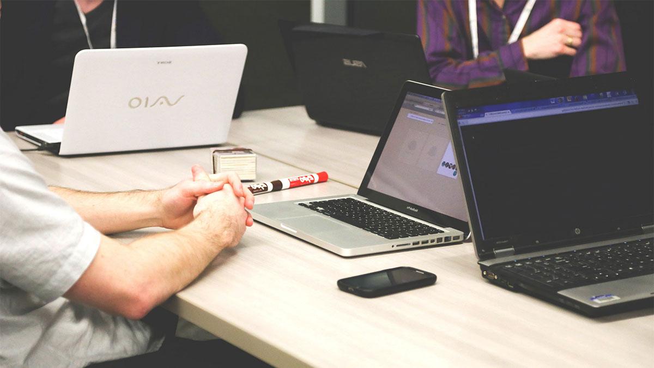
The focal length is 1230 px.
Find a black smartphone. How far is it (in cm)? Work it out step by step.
Pixel: (386, 282)
Opposite edges: (339, 287), (435, 276)
Span in the image = sqrt((435 - 339)**2 + (287 - 276)**2) = 97 px
Physical span ~ 12.0 cm
Depth = focal length * physical span / span in the image = 1230 * 12.0 / 97 = 152.2 cm
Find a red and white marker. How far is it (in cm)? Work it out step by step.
Pixel: (288, 182)
Opposite edges: (248, 188), (328, 176)
Span in the image = sqrt((328 - 248)**2 + (188 - 176)**2) = 81 px
Physical span ~ 12.8 cm
Depth = focal length * physical span / span in the image = 1230 * 12.8 / 81 = 194.4 cm
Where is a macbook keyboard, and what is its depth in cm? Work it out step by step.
Pixel: (370, 218)
Opposite edges: (300, 203), (442, 231)
Span in the image = sqrt((442 - 300)**2 + (231 - 203)**2) = 145 px
Physical span ~ 20.6 cm
Depth = focal length * physical span / span in the image = 1230 * 20.6 / 145 = 174.7 cm
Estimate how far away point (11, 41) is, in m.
2.658
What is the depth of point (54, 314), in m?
1.526
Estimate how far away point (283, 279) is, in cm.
153.7
